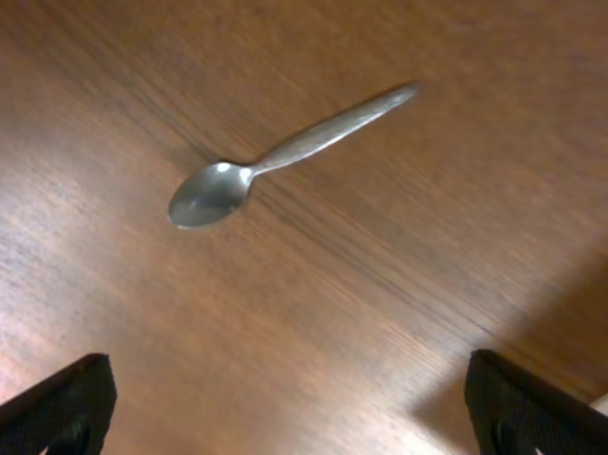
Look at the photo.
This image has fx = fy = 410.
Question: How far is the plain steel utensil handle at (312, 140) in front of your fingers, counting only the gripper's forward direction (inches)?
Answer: 5.1

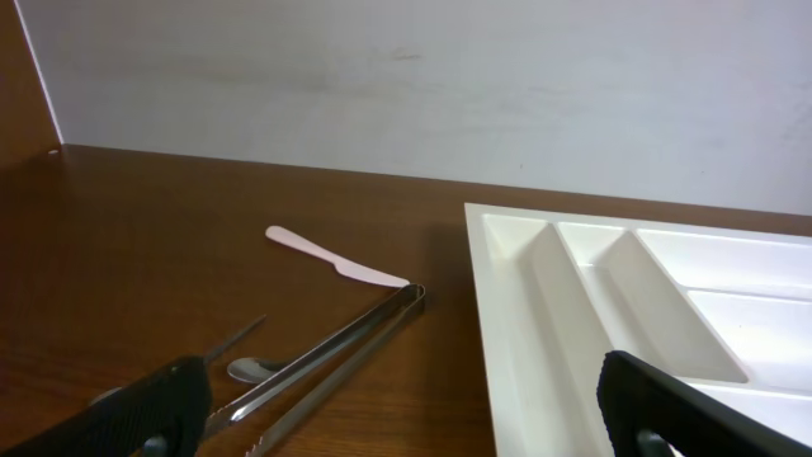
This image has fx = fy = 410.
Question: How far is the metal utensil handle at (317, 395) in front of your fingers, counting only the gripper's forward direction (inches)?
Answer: 5.1

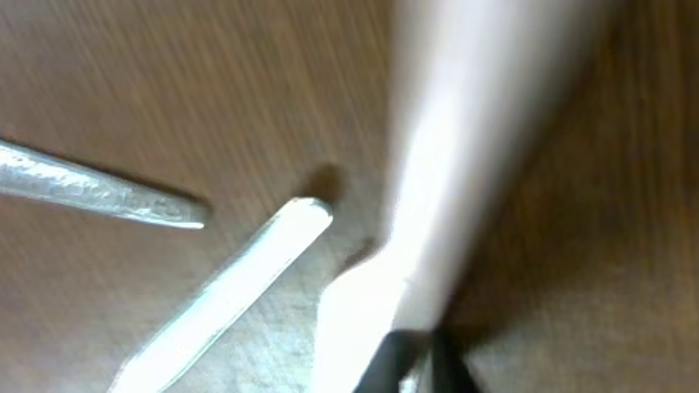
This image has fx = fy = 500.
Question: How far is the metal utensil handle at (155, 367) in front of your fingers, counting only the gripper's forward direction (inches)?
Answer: 0.5

